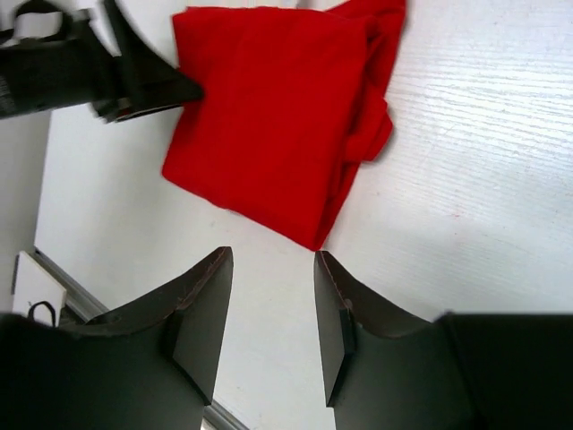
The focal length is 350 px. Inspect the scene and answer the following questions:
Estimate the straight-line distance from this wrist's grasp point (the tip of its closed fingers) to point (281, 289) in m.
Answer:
0.23

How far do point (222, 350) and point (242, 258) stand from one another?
117mm

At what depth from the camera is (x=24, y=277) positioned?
2.329 ft

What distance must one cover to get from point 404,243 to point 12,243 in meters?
0.78

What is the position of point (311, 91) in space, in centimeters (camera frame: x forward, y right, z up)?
(30.9, 2.1, 11.3)

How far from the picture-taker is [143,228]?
0.50 m

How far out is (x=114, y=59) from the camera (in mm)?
337

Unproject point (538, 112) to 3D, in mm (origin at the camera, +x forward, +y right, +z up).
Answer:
(244, 178, 76)

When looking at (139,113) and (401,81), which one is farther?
(139,113)

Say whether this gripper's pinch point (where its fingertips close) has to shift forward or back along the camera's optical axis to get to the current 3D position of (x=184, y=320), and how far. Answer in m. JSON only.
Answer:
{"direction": "back", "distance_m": 0.059}

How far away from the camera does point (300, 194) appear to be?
1.073 feet

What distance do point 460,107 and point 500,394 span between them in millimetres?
287

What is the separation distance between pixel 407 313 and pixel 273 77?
0.964 feet

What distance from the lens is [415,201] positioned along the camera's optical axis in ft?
0.96

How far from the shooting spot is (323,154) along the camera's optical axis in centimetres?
30.7

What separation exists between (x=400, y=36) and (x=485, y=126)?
0.348 feet

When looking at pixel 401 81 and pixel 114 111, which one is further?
pixel 114 111

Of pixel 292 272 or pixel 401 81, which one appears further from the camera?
pixel 292 272

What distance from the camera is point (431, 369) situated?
4.5 cm

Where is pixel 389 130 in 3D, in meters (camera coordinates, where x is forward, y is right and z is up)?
(0.295, 0.087, 0.076)

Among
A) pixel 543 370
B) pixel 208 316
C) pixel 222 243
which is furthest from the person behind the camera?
pixel 222 243

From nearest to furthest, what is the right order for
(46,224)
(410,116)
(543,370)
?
1. (543,370)
2. (410,116)
3. (46,224)

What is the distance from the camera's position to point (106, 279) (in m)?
0.55

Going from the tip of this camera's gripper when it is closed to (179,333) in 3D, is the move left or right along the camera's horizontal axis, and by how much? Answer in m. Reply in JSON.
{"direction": "left", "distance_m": 0.020}

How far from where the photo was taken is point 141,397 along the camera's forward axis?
0.07 meters

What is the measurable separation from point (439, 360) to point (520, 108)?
0.900 feet

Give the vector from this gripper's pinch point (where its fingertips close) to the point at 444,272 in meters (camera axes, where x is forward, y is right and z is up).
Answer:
(0.130, 0.133, -0.025)
